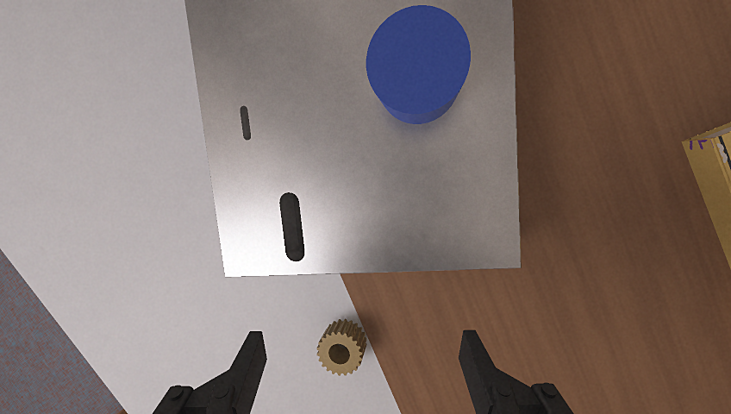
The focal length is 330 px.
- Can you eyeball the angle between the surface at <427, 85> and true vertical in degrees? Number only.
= 90
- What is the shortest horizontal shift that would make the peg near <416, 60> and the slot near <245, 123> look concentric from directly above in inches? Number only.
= 3.5
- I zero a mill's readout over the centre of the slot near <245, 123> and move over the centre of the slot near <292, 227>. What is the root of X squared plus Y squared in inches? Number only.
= 2.3
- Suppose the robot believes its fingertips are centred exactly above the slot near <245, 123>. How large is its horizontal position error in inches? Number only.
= 4.6
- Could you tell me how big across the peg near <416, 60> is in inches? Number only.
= 1.5
